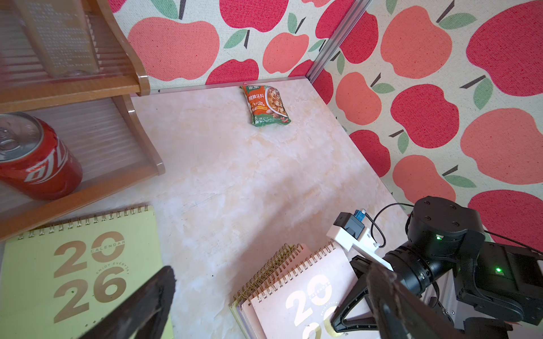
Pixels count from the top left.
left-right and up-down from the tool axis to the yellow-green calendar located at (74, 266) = left 9.7 inches / down 5.0 inches
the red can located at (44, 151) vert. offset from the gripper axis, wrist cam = up 0.5 inches
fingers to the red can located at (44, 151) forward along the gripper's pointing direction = 4.6 inches
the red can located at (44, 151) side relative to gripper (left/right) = left
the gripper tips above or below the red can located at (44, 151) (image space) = below
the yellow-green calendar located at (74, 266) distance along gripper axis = 3.9 inches
